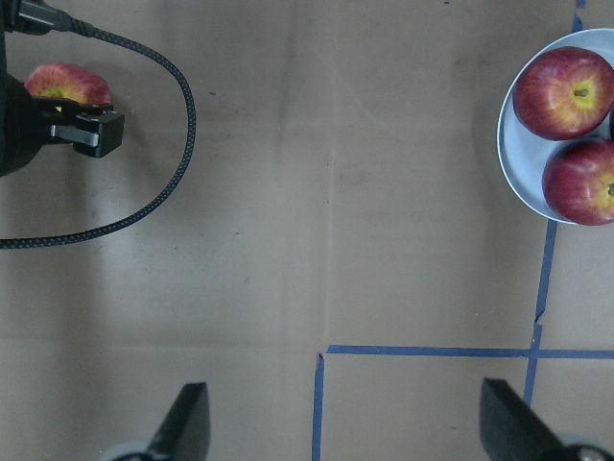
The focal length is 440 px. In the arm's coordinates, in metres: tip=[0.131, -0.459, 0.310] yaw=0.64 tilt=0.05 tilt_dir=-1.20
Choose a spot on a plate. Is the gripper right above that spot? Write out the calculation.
Plate: pixel (525, 153)
Where the gripper would land: (325, 243)
Gap right in the image ~ 0.198 m
Gap up in the image ~ 0.090 m
Image right, in the arm's axes = (cos(yaw), sin(yaw)) = (cos(0.64), sin(0.64)) = (0.802, 0.597)
Image up, in the arm's axes = (-sin(yaw), cos(yaw)) = (-0.597, 0.802)
Move = gap right * image right + gap up * image up = 0.198 * (0.802, 0.597) + 0.090 * (-0.597, 0.802) = (0.105, 0.190) m
Goal = tip + move = (0.131, -0.459) + (0.105, 0.190) = (0.236, -0.269) m
Distance to move = sqrt(0.105**2 + 0.190**2) = 0.217 m
Lined up (within 0.02 m)? 0.217 >= 0.02, so no
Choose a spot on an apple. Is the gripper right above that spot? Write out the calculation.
Apple: pixel (563, 91)
Where the gripper would land: (325, 243)
Gap right in the image ~ 0.196 m
Gap up in the image ~ 0.139 m
Image right, in the arm's axes = (cos(yaw), sin(yaw)) = (cos(0.64), sin(0.64)) = (0.802, 0.597)
Image up, in the arm's axes = (-sin(yaw), cos(yaw)) = (-0.597, 0.802)
Move = gap right * image right + gap up * image up = 0.196 * (0.802, 0.597) + 0.139 * (-0.597, 0.802) = (0.074, 0.228) m
Goal = tip + move = (0.131, -0.459) + (0.074, 0.228) = (0.205, -0.231) m
Distance to move = sqrt(0.074**2 + 0.228**2) = 0.240 m
Lined up (within 0.02 m)? 0.240 >= 0.02, so no
